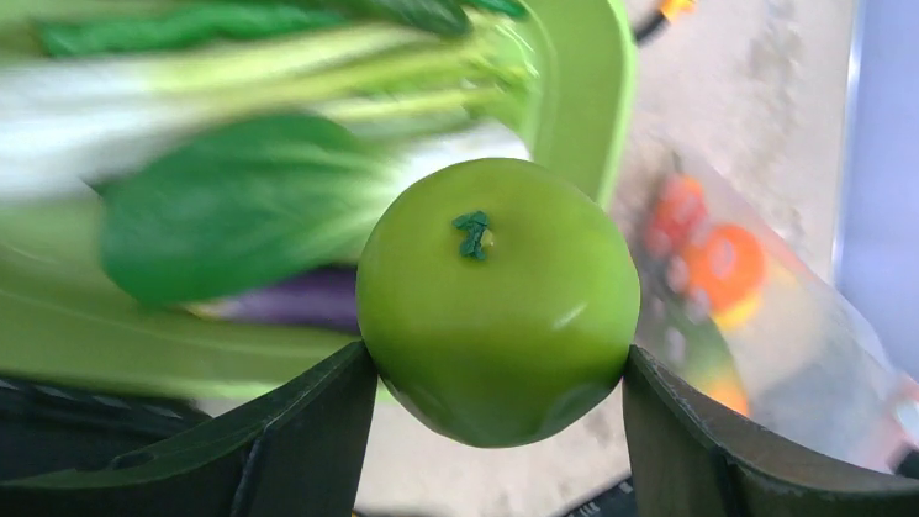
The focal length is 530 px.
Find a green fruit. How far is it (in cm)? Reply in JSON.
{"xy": [497, 299], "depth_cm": 11.4}
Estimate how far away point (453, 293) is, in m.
0.12
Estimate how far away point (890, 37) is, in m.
0.63
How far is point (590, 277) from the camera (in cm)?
11.9
